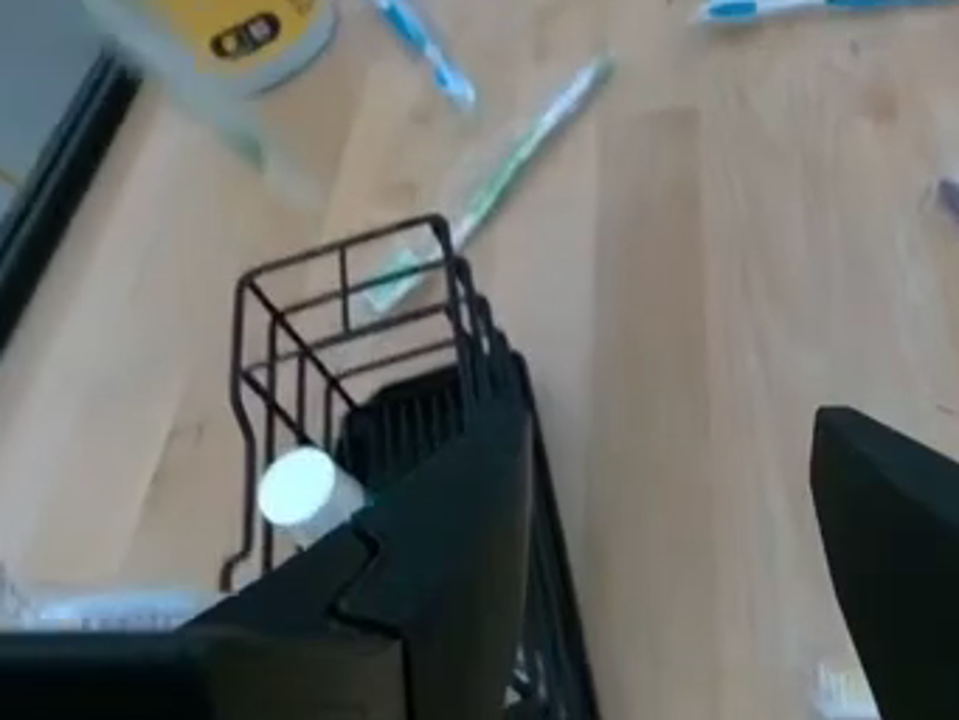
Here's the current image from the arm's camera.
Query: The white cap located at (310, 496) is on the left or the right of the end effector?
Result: left
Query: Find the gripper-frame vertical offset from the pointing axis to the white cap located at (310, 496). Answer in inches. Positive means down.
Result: 3.2
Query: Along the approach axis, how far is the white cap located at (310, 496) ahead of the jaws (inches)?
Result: 4.4
